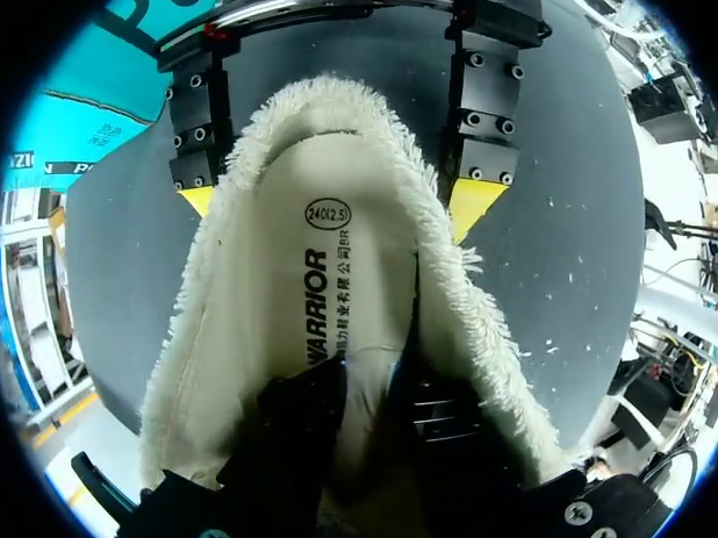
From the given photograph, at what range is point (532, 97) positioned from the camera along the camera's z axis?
0.283 ft

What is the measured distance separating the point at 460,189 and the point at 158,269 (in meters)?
0.17

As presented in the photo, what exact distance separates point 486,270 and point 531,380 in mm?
82

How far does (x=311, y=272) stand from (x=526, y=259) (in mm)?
102

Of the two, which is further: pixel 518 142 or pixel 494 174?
pixel 518 142

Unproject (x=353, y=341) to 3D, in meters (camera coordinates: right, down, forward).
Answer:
(-0.002, 0.029, 0.095)

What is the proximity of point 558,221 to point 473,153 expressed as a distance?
80 mm

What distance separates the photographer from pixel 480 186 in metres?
0.07

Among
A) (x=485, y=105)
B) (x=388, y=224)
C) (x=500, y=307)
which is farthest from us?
(x=500, y=307)

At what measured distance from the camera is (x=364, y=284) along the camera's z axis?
3.60 inches

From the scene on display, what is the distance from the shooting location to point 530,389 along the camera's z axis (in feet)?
0.37

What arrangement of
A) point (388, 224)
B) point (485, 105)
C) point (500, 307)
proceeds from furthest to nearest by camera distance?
point (500, 307) → point (388, 224) → point (485, 105)

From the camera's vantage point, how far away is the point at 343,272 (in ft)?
0.30

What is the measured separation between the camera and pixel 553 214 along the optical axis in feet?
0.32

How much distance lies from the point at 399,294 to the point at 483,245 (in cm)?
4.9

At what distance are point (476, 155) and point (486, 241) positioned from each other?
0.05 m

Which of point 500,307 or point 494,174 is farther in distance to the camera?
point 500,307

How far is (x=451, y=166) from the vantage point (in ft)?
0.23

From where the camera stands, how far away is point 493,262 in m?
0.10

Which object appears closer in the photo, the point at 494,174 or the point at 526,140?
the point at 494,174

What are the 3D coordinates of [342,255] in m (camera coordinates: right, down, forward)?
(-0.006, -0.005, 0.090)

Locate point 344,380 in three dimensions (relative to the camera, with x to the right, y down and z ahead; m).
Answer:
(-0.006, 0.046, 0.093)

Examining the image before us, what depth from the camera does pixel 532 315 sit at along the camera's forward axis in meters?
0.11
